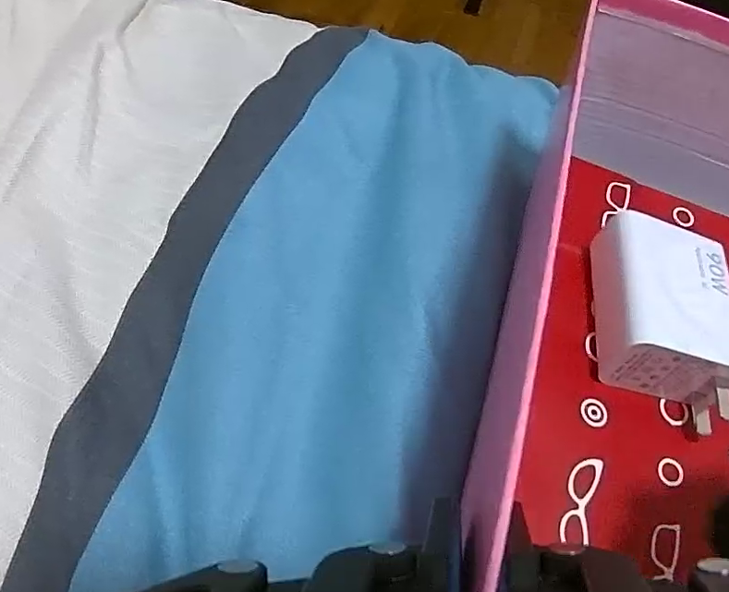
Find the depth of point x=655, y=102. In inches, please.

Approximately 10.5 in.

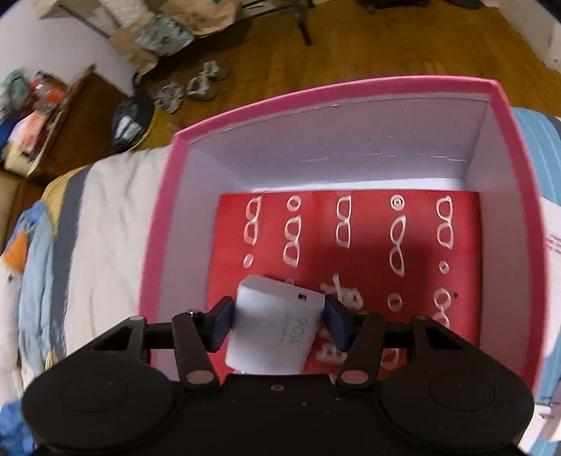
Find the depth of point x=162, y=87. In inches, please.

Approximately 46.2 in.

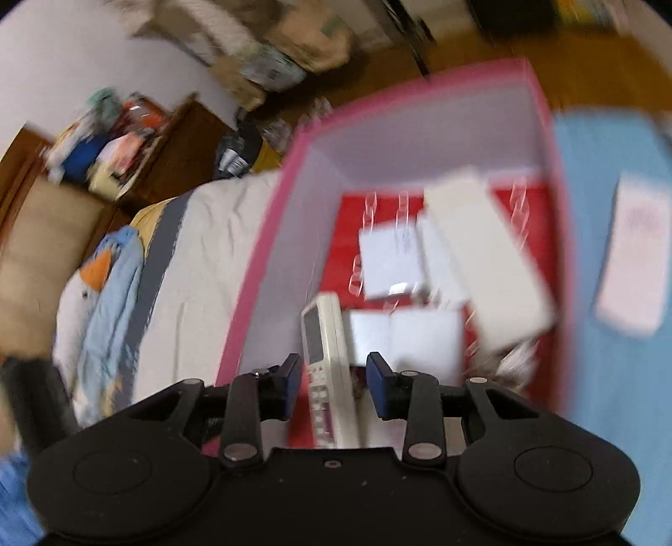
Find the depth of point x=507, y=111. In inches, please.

Approximately 6.8 in.

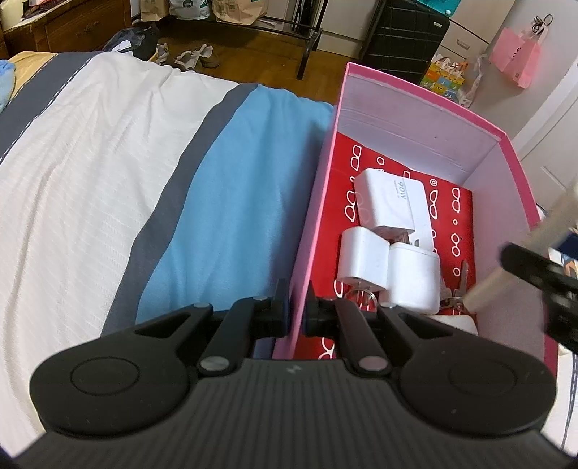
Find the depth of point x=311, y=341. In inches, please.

Approximately 6.6 in.

